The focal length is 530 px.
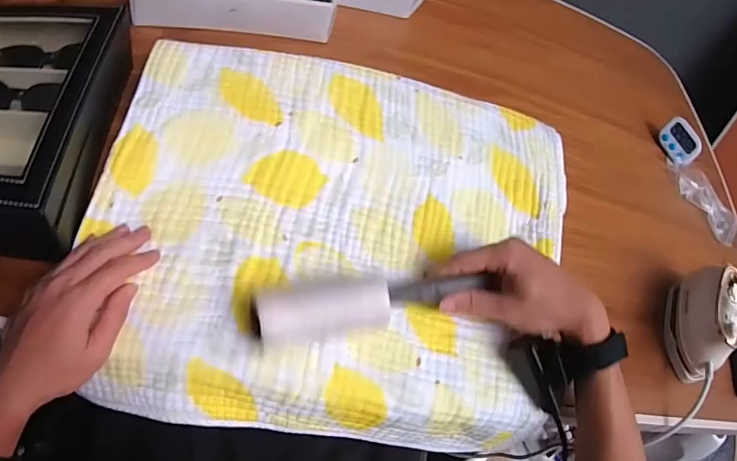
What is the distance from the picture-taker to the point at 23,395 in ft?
0.978

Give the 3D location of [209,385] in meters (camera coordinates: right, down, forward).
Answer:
(-0.119, 0.118, 0.377)

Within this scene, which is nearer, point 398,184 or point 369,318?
point 369,318

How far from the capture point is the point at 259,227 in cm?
44.6

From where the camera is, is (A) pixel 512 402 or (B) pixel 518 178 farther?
(B) pixel 518 178

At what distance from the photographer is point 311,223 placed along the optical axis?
0.465m

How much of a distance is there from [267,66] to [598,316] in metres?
0.385

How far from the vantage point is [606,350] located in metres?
0.400

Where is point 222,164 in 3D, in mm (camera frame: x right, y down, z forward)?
(-128, -61, 459)

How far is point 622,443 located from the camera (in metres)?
0.386

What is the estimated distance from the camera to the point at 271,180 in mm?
469

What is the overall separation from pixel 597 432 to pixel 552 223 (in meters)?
0.223

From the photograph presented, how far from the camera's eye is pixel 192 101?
0.469m

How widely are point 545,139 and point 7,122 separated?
56.4cm

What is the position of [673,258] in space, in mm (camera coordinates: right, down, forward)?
(409, 21, 617)

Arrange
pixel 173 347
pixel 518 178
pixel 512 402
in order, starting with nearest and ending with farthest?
1. pixel 173 347
2. pixel 512 402
3. pixel 518 178

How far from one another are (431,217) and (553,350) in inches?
6.64

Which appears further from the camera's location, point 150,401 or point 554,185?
point 554,185

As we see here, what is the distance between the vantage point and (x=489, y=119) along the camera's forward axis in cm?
57.0

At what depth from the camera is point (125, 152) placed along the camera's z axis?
1.407 ft

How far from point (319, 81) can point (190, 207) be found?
0.189m

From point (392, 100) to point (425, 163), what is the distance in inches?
3.00

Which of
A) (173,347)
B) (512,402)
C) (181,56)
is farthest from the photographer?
(181,56)
